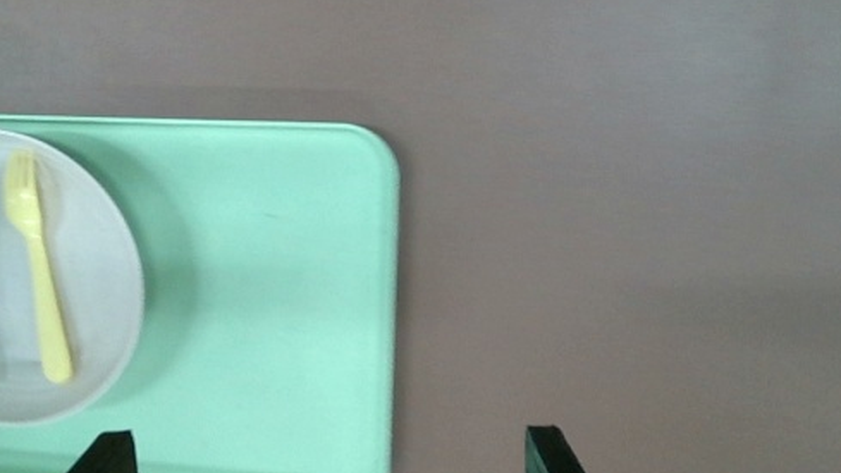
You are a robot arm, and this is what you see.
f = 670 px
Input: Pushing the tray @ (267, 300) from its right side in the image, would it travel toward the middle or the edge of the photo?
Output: the edge
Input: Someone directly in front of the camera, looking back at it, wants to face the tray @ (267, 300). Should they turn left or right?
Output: right
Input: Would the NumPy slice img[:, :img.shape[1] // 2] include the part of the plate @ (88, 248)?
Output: yes
